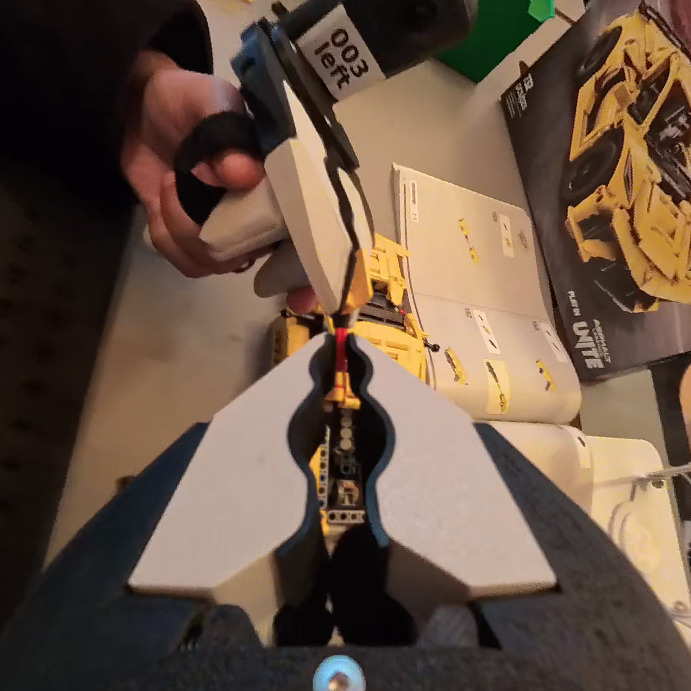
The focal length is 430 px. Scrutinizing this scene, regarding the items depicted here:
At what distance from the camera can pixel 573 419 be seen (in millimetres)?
471

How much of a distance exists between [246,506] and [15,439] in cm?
22.3

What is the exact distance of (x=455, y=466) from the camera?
0.082 metres

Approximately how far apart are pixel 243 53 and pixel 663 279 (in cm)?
42.4

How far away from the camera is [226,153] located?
0.569 feet

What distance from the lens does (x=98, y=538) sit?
68mm

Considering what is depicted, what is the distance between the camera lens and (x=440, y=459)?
0.275 feet

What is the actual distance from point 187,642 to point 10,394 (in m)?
0.240

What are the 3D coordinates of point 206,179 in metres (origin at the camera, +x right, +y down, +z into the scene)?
(-0.057, -0.066, 0.186)

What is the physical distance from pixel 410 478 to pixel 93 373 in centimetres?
26.1

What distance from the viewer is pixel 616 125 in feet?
1.534

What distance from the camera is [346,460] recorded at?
297 mm

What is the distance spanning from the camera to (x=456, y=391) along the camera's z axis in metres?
0.371

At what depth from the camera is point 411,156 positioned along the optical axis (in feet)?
1.583

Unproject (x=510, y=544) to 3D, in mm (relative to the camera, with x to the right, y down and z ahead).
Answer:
(27, 32, 66)

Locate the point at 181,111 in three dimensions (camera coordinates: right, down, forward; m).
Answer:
(-0.077, -0.108, 0.217)
